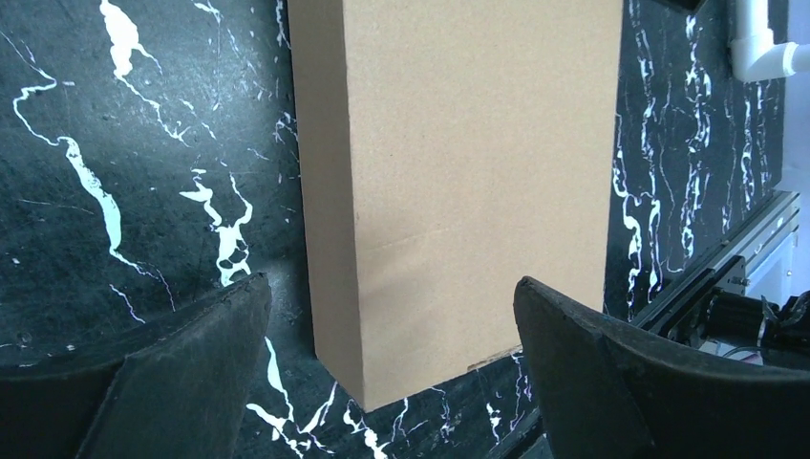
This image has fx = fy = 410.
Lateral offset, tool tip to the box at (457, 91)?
Right: 2.9 cm

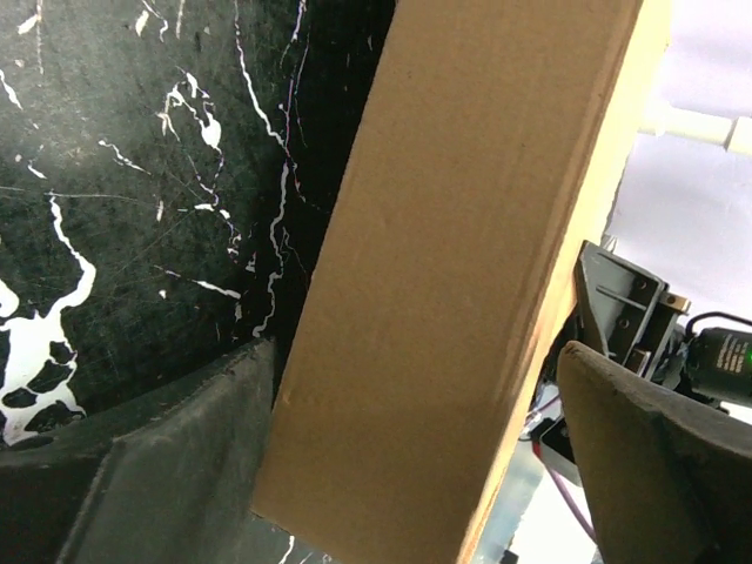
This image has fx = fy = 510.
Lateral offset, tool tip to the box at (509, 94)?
Right: 2.2 cm

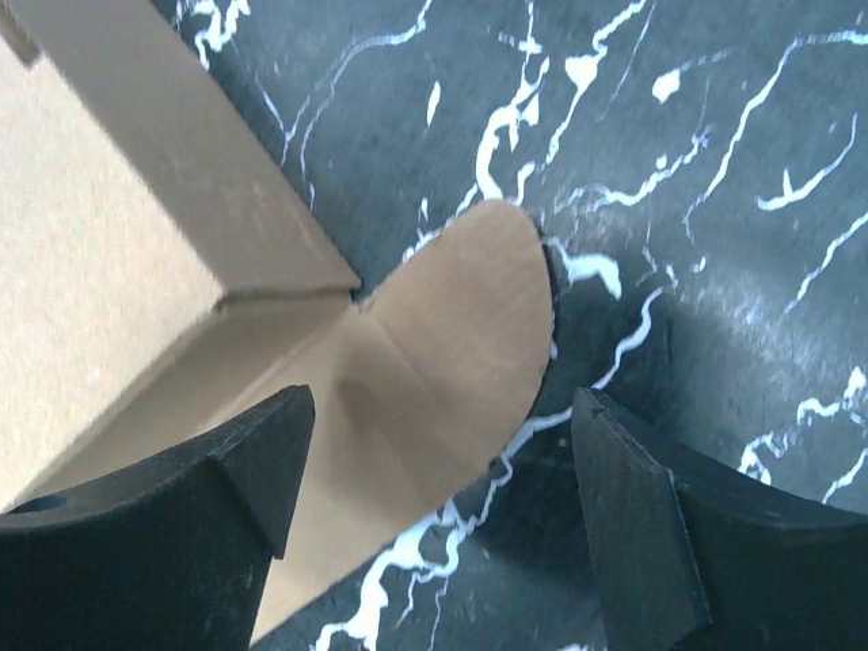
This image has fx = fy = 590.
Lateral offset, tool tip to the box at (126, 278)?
Left: 5.8 cm

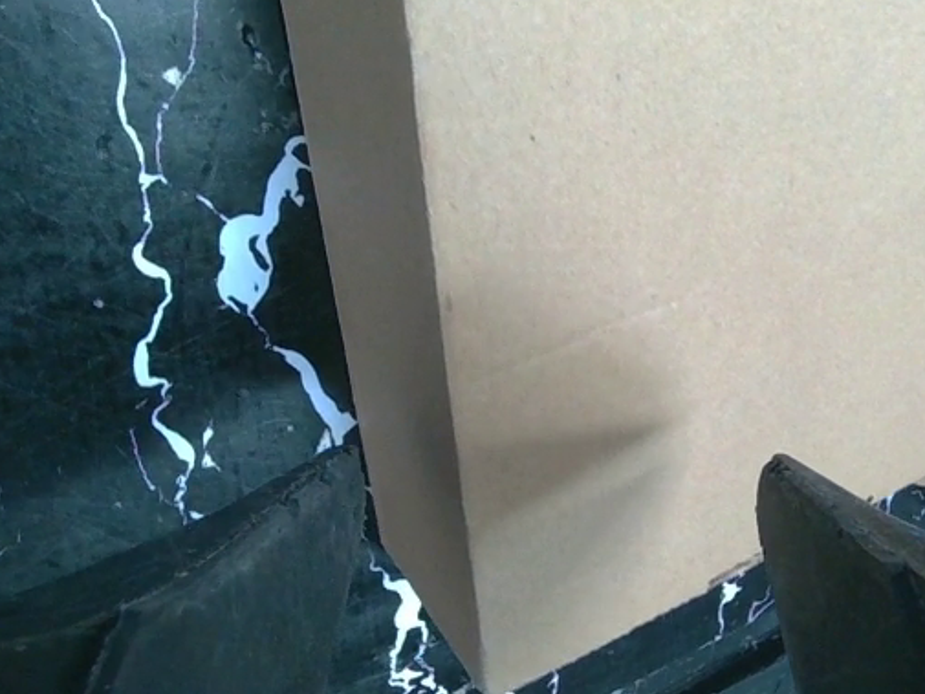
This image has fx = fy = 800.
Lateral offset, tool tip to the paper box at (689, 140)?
Right: 2.3 cm

